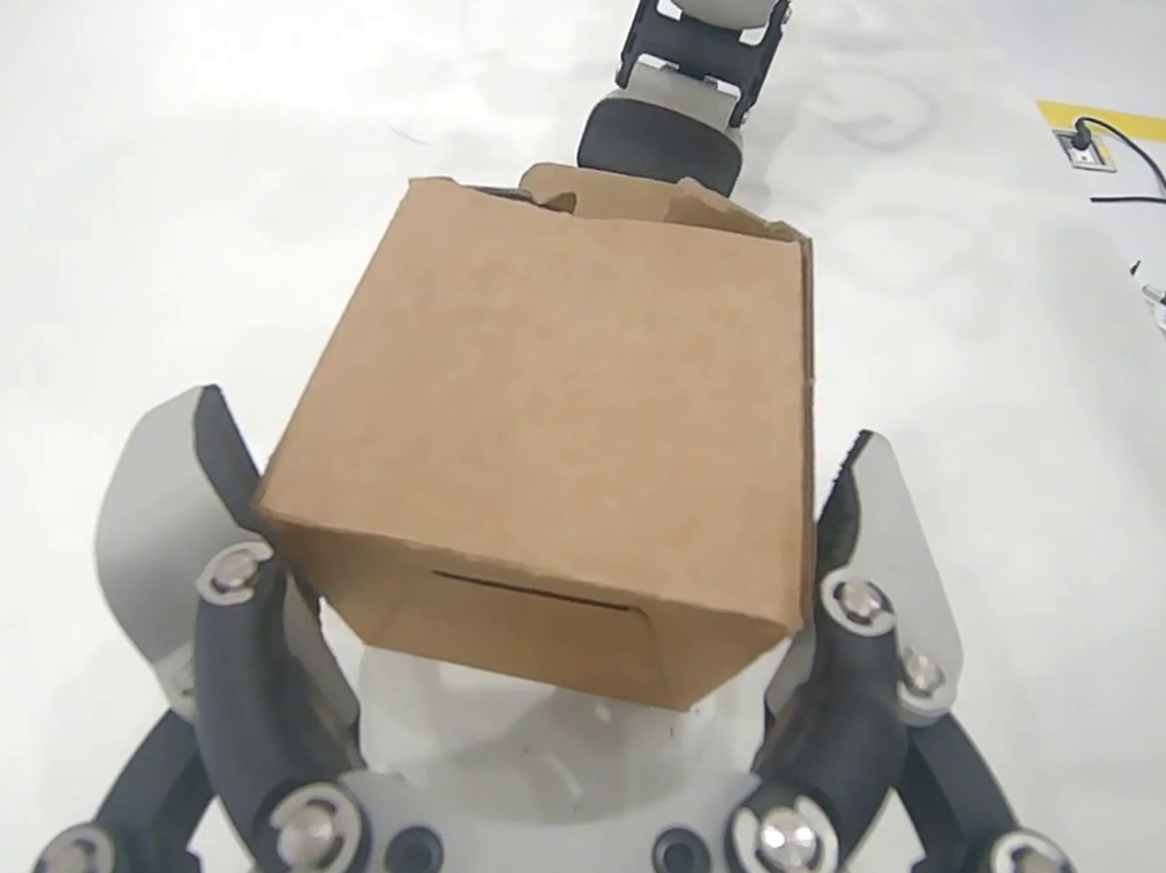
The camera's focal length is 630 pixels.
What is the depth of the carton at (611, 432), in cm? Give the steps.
True size ~ 8.2 cm
Edges: (316, 368), (812, 477)
Size in pixels = sqrt((812 - 316)**2 + (477 - 368)**2) = 508 px
Distance = focal length * true size / size in pixels = 630 * 8.2 / 508 = 10.2 cm
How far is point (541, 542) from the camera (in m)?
0.09
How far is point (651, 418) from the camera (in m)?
0.10
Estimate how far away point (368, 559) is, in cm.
9.8
